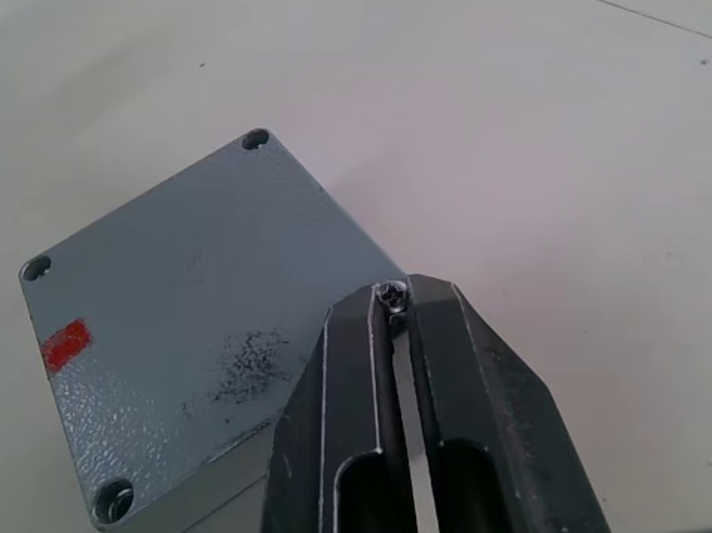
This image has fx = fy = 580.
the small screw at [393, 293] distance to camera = 10.4 centimeters
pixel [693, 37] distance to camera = 23.2 centimeters
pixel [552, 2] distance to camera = 26.0 centimeters
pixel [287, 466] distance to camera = 6.8 centimeters
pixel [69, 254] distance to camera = 12.7 centimeters
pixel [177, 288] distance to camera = 11.5 centimeters
